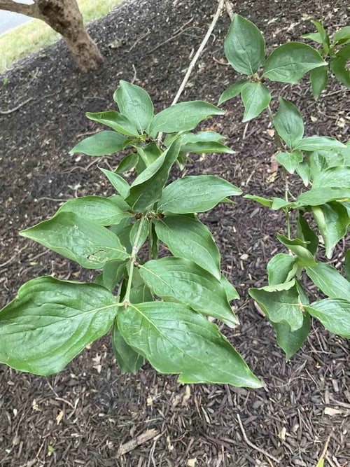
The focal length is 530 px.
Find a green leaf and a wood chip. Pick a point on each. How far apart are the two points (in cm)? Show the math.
Green leaf: at (183, 344), depth ≈ 32.1 cm
Wood chip: at (136, 442), depth ≈ 66.5 cm
Difference across the image ≈ 20.0 cm
Depth difference = 66.5 − 32.1 = 34.4 cm
Total distance = √(difference across the image² + depth difference²) = √(20.0² + 34.4²) = 39.8 cm
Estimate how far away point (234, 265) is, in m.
0.75
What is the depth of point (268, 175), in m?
0.81
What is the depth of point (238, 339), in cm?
69.6
